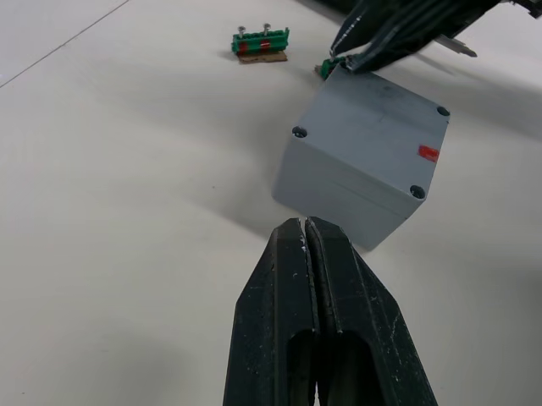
1. Measure the straight-line distance from the spot at (217, 47) to the small green strip at (260, 44).
(A) 0.017 m
(B) 0.177 m
(C) 0.081 m
(D) 0.037 m
(D)
2. 0.2 m: is the small green strip at (260, 44) farther than that from the camera?
(A) No
(B) Yes
(B)
3. how far away is the spot at (340, 188) from the spot at (267, 62)
(A) 0.300 m
(B) 0.159 m
(B)
4. Depth to the spot at (217, 47), please.
(A) 0.528 m
(B) 0.279 m
(B)
5. Give me the depth of the spot at (335, 228).
(A) 0.081 m
(B) 0.152 m
(A)
6. How far away from the viewer does the spot at (404, 37) sit?
(A) 0.471 m
(B) 0.753 m
(C) 0.295 m
(D) 0.184 m
(D)
